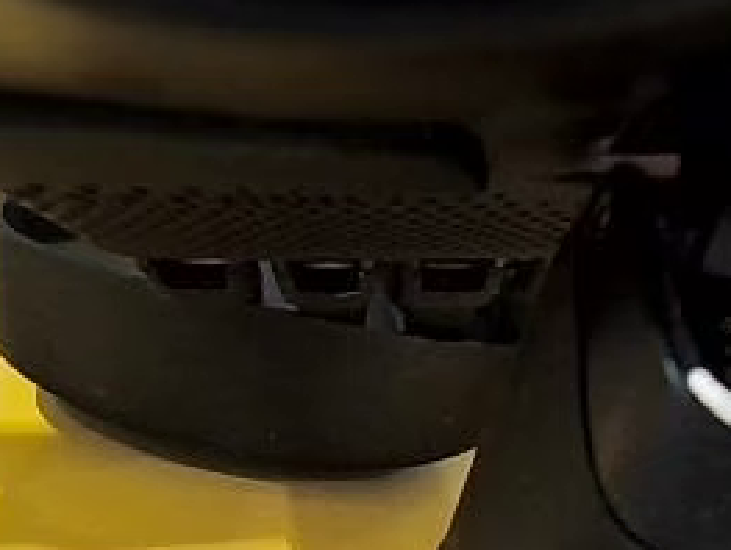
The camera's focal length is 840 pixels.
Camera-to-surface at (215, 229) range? Depth: 85 mm.
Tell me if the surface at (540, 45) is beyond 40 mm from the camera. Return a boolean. true
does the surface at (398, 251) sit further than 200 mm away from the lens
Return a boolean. false
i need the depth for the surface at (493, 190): Looks like 70 mm.
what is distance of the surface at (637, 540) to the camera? Its depth is about 56 mm.
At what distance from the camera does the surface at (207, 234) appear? Depth: 86 mm.
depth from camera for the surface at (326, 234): Its depth is about 83 mm.
